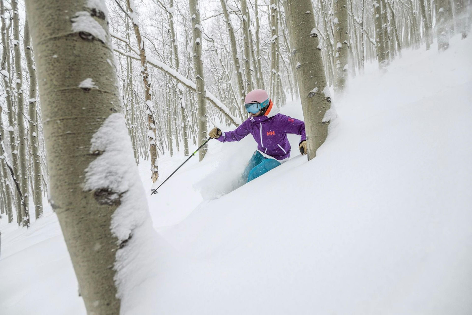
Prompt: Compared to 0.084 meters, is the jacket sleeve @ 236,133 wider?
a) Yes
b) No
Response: a

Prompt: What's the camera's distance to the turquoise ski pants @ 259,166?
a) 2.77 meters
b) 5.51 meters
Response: a

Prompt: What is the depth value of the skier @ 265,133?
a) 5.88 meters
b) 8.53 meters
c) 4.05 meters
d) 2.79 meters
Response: d

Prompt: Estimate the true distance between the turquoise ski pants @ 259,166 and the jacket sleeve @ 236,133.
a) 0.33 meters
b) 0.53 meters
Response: b

